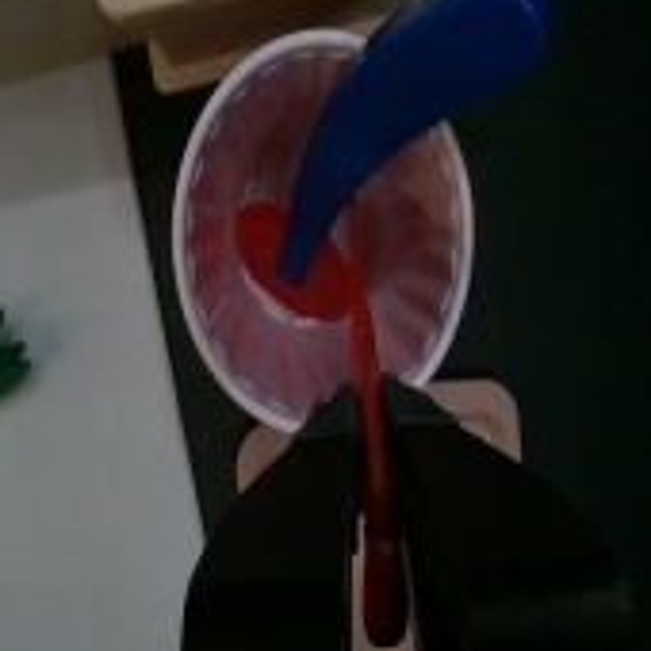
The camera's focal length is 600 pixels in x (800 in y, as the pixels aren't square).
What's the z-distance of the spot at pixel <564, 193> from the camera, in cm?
I'd estimate 30.7 cm.
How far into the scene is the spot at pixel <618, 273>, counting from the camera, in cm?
The camera is 31.3 cm from the spot at pixel <618, 273>.
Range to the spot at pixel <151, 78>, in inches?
The depth is 11.0 in.
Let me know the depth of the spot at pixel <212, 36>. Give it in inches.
The spot at pixel <212, 36> sits about 9.4 in away.
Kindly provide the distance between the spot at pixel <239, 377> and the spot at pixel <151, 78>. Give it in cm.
Approximately 13.8 cm.
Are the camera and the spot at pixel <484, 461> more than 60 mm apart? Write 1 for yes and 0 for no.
1
